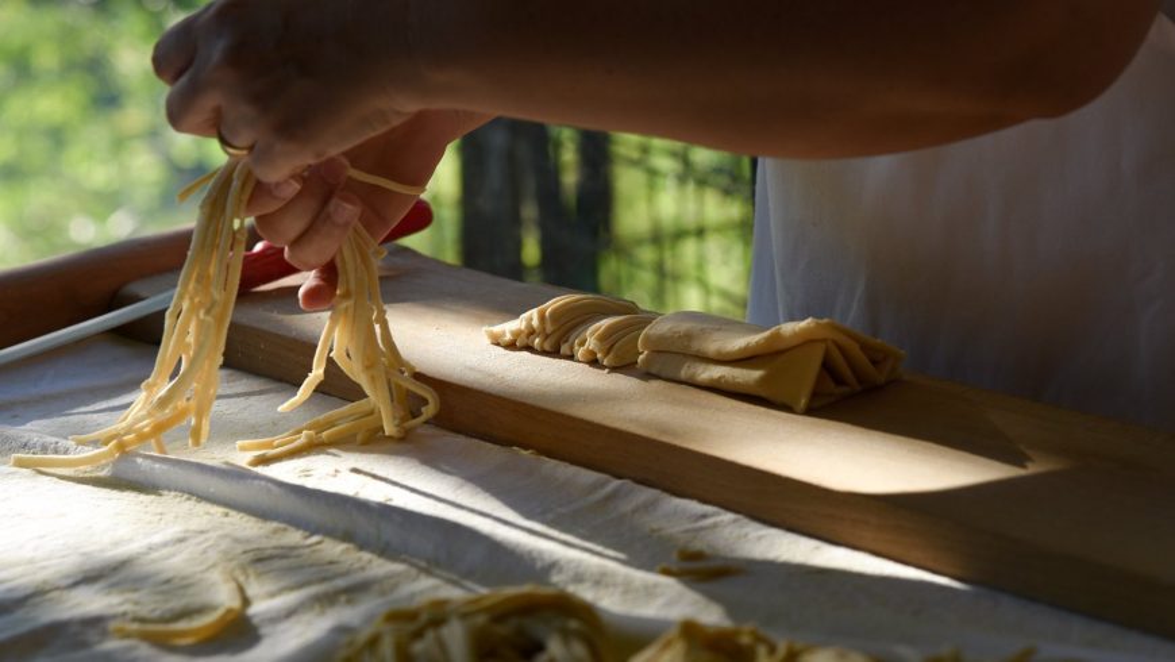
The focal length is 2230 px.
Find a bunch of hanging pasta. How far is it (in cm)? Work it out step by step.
Position in the image: (184, 330)
Endpoints: (111, 460), (251, 173)
Span in pixels = √((251 - 111)² + (460 - 173)²) = 319 px
Real span ≈ 16.5 cm
Depth = focal length × real span / span in pixels = 2230 × 16.5 / 319 = 115.3 cm
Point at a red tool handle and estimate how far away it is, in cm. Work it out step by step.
Position in the image: (278, 268)
Endpoints: (241, 274), (431, 215)
Span in pixels = √((431 - 241)² + (274 - 215)²) = 199 px
Real span ≈ 12.5 cm
Depth = focal length × real span / span in pixels = 2230 × 12.5 / 199 = 140.1 cm
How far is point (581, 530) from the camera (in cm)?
104.0
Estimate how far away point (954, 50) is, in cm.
94.2
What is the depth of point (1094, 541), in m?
0.969
